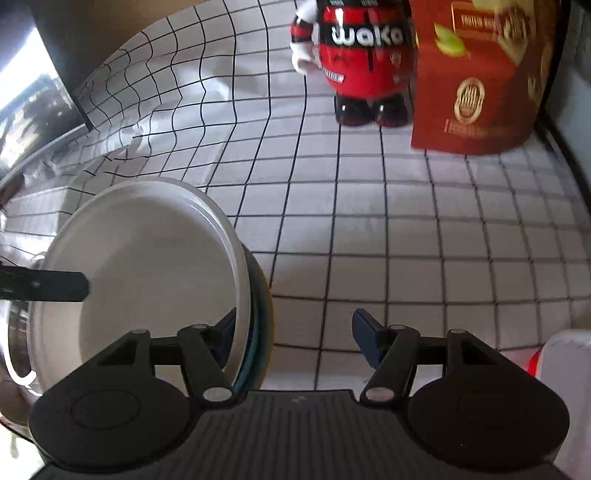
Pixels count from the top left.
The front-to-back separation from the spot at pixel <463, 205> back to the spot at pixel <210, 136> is 12.7cm.
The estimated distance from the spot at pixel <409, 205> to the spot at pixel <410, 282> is 7.5cm.
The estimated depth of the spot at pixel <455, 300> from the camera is 19.1cm.
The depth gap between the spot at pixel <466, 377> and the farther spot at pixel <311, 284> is 16.8cm.
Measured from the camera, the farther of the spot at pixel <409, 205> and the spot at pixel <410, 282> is the spot at pixel <409, 205>.
